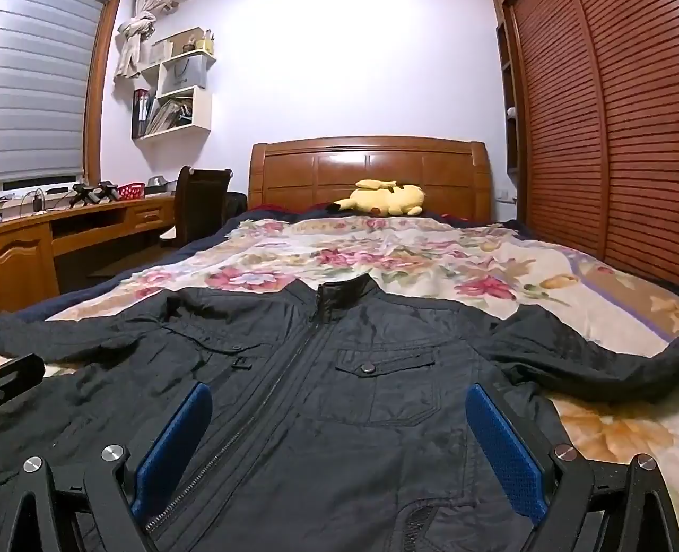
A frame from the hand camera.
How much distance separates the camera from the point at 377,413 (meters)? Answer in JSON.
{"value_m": 0.28}

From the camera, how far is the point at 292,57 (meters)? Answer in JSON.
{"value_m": 1.89}

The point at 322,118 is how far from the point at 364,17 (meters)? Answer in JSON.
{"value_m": 0.83}

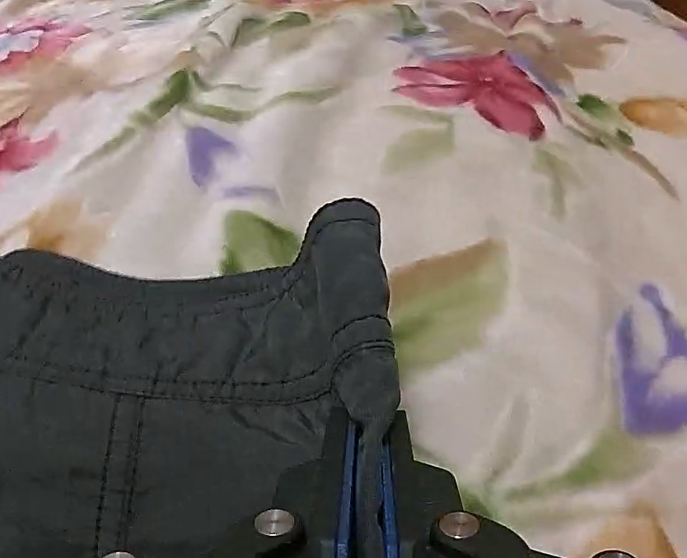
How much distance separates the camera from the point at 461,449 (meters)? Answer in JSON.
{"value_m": 0.19}

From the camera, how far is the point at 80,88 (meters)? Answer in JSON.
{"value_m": 0.38}

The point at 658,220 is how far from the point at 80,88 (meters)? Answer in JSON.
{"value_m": 0.44}

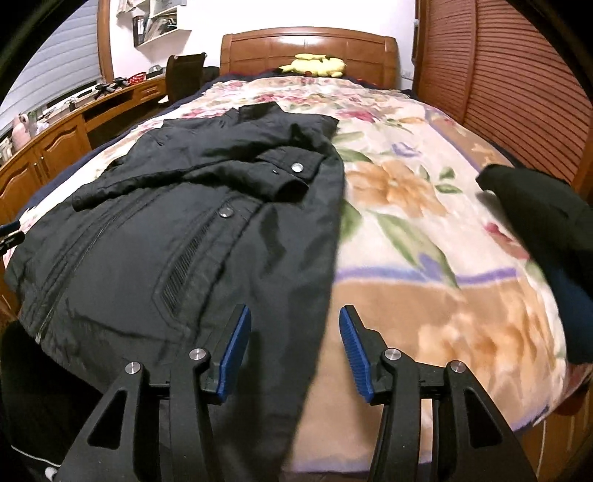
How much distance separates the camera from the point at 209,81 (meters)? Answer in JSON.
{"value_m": 1.48}

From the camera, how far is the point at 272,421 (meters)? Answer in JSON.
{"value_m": 0.10}

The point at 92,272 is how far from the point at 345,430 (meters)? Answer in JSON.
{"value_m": 0.24}

